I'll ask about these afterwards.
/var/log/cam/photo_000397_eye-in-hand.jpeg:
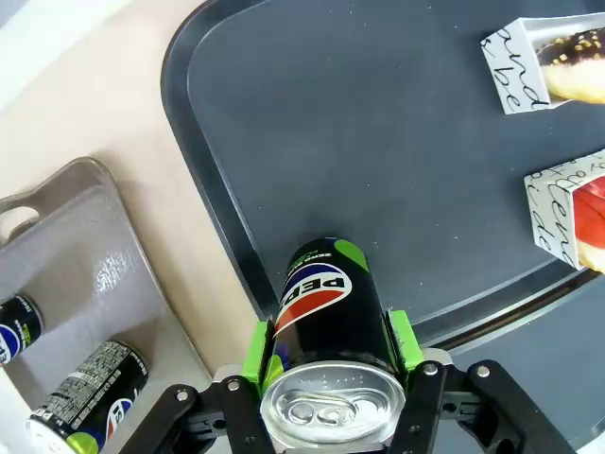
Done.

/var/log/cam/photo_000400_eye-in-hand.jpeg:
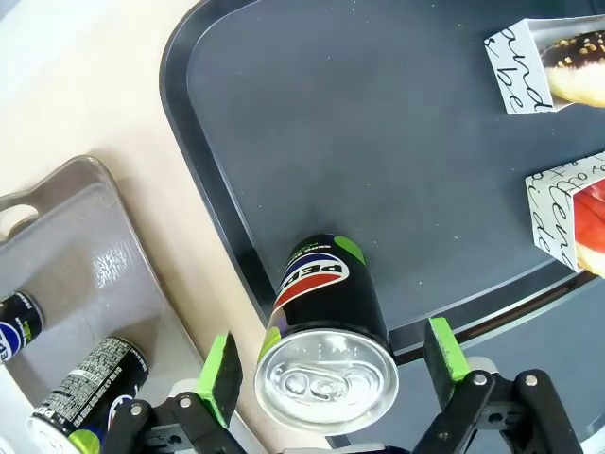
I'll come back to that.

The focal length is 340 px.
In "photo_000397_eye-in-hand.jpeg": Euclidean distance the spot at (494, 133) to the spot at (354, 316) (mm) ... 163
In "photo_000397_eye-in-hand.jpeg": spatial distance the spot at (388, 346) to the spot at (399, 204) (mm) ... 110
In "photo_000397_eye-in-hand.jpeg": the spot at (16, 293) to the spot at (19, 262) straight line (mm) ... 33
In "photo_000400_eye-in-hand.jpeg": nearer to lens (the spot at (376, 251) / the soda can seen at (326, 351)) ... soda can seen at (326, 351)
